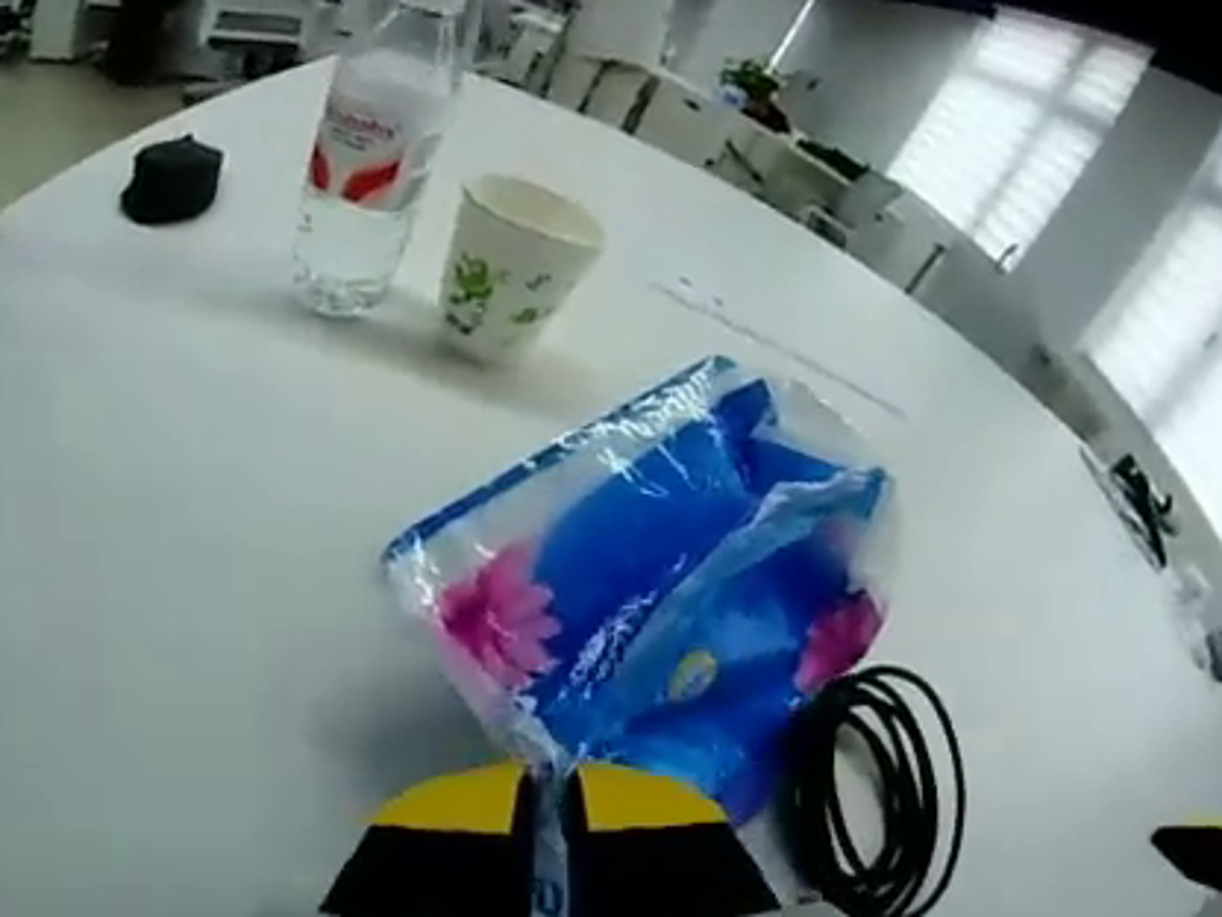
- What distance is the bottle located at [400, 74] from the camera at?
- 210 millimeters.
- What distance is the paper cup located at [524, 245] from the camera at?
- 258 millimeters.
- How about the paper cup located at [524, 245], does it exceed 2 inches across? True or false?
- True.
